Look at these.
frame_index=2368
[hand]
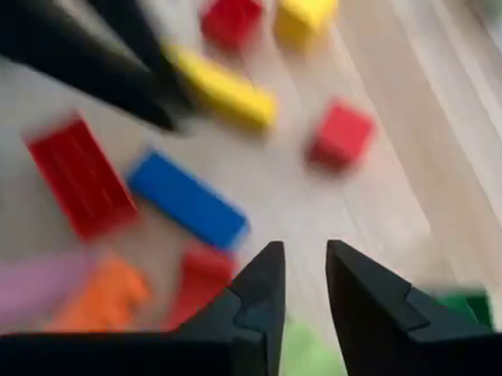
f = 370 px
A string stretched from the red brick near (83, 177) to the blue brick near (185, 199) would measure 54 mm.
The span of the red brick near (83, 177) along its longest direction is 65 mm.
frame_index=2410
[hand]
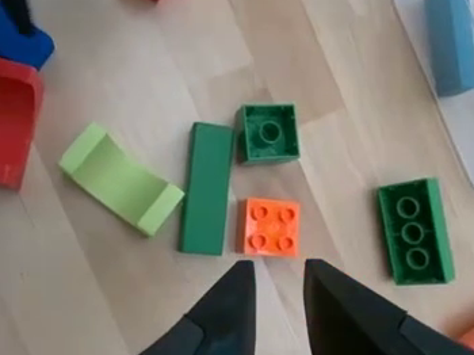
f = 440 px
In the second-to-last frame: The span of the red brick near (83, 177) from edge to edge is 32 mm.
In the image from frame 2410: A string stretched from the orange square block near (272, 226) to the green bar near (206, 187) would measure 44 mm.
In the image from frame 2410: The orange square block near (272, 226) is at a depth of 252 mm.
